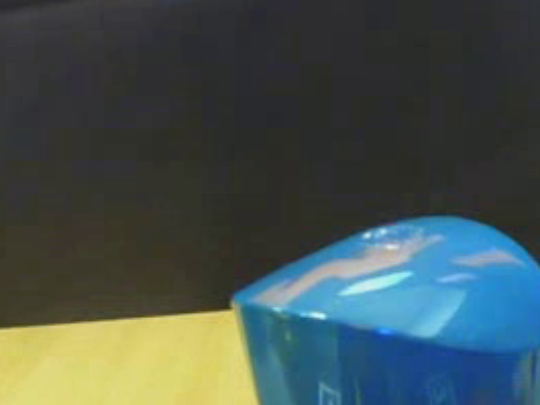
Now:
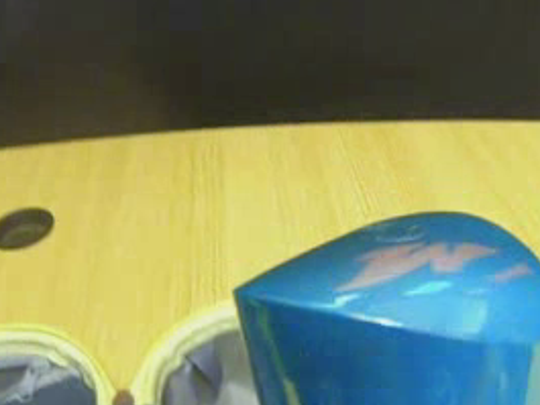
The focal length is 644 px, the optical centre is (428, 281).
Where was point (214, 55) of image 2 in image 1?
[16, 236]
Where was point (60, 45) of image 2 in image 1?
out of view
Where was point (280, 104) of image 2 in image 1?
[85, 283]
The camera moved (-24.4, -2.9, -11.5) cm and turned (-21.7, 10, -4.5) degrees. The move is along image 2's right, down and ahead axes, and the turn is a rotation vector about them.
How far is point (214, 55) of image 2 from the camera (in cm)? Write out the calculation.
In image 1: (16, 236)
Lens distortion: too large to triangulate
Depth ≈ 46.4 cm
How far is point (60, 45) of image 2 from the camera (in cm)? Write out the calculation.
In image 1: out of view, so can't triangulate
Depth ≈ 40.7 cm
